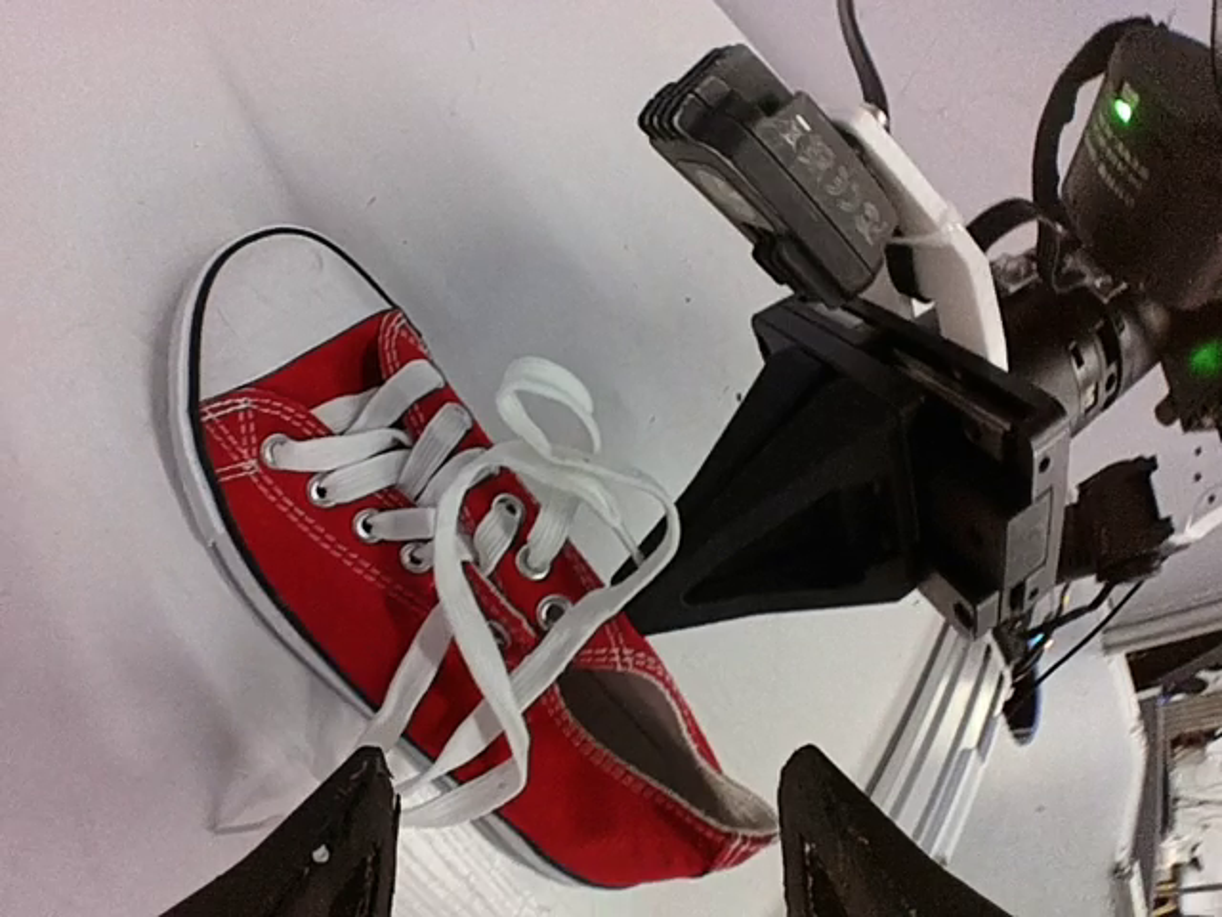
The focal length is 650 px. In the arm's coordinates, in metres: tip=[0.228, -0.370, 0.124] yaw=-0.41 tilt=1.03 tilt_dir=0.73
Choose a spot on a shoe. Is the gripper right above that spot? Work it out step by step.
Shoe: at (384, 535)
Going straight down, the gripper lands at: (424, 754)
Offset right in the image: about -0.017 m
Offset up in the image: about 0.058 m
Image right, in the arm's axes = (cos(yaw), sin(yaw)) = (cos(-0.41), sin(-0.41)) = (0.917, -0.399)
Image up, in the arm's axes = (-sin(yaw), cos(yaw)) = (0.399, 0.917)
Move = offset right * image right + offset up * image up = -0.017 * (0.917, -0.399) + 0.058 * (0.399, 0.917) = (0.008, 0.060) m
Target = tip + move = (0.228, -0.370) + (0.008, 0.060) = (0.236, -0.310) m
Distance to move = sqrt(0.008^2 + 0.060^2) = 0.061 m
Lined up (within 0.02 m)? 0.061 >= 0.02, so no
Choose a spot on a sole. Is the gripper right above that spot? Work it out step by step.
Sole: at (214, 530)
Going straight down, the gripper lands at: (424, 754)
Offset right in the image: about -0.062 m
Offset up in the image: about 0.054 m
Image right, in the arm's axes = (cos(yaw), sin(yaw)) = (cos(-0.41), sin(-0.41)) = (0.917, -0.399)
Image up, in the arm's axes = (-sin(yaw), cos(yaw)) = (0.399, 0.917)
Move = offset right * image right + offset up * image up = -0.062 * (0.917, -0.399) + 0.054 * (0.399, 0.917) = (-0.035, 0.074) m
Target = tip + move = (0.228, -0.370) + (-0.035, 0.074) = (0.193, -0.296) m
Distance to move = sqrt((-0.035)^2 + 0.074^2) = 0.082 m
Lined up (within 0.02 m)? 0.082 >= 0.02, so no
